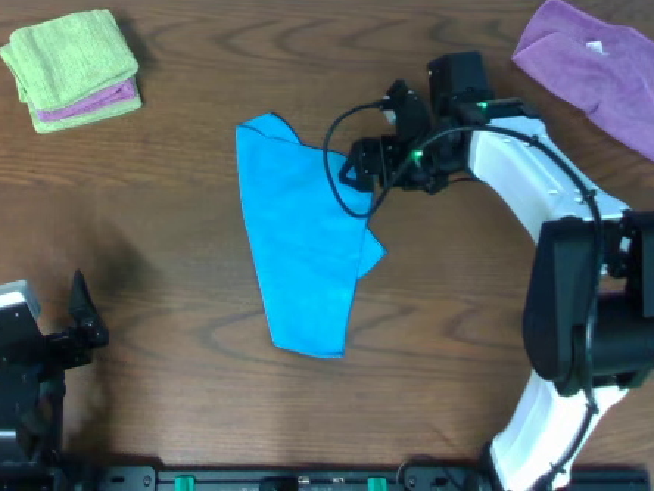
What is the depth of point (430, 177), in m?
0.804
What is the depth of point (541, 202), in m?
0.544
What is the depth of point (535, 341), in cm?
53.0
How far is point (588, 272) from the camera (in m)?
0.483
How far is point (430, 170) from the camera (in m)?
0.788
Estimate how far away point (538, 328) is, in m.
0.522
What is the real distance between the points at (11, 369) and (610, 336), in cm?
49.0
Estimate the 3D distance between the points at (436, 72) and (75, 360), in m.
0.510
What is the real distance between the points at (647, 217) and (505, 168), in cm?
13.7
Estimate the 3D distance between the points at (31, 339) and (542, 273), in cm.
48.7
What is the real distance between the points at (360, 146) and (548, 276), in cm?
36.8
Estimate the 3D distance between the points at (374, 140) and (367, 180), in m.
0.051
